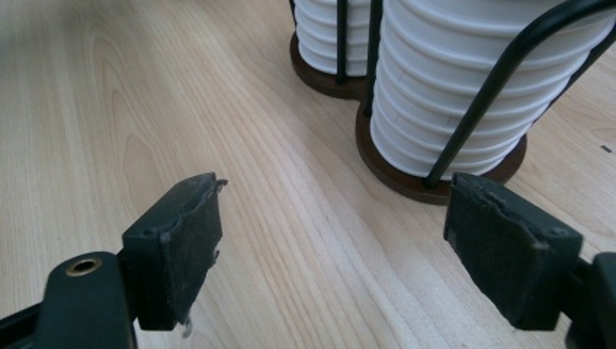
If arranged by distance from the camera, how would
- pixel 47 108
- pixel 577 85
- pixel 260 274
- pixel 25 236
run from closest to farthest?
1. pixel 260 274
2. pixel 25 236
3. pixel 577 85
4. pixel 47 108

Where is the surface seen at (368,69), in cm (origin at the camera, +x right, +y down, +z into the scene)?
(3.6, -6.3, 18.8)

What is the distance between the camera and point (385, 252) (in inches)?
7.15

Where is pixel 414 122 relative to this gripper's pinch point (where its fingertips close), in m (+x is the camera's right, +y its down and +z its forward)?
(0.044, -0.032, 0.042)

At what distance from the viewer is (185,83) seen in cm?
27.0

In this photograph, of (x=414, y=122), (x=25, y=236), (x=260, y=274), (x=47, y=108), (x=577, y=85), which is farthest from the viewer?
(x=47, y=108)

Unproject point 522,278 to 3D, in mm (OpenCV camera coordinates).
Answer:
(45, 22, 66)

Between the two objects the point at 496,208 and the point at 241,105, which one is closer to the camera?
the point at 496,208

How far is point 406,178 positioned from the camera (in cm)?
19.1

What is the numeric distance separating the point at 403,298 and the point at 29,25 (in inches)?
17.85

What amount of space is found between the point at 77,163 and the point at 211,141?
0.103 meters

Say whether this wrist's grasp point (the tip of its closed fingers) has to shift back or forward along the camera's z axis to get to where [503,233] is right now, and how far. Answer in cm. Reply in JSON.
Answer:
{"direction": "back", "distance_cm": 4.1}

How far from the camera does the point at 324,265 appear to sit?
0.594 ft

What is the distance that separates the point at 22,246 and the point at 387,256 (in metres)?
0.234

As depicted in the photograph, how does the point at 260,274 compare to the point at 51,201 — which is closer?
the point at 260,274

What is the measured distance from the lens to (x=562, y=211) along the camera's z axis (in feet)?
0.603

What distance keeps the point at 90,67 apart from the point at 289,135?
213mm

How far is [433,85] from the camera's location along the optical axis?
5.15 inches

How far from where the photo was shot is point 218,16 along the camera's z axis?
12.45 inches

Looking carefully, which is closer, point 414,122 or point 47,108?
point 414,122

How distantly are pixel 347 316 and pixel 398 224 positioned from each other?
6.0 cm

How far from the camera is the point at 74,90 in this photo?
0.916 ft

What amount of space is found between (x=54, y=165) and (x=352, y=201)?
0.225 metres

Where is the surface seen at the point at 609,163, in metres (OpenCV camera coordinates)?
(0.189, -0.007, 0.197)

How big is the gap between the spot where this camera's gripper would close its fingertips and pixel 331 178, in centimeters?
9.8

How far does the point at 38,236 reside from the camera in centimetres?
20.8

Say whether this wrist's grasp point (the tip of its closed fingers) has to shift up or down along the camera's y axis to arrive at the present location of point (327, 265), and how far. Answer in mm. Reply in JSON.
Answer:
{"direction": "down", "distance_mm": 46}
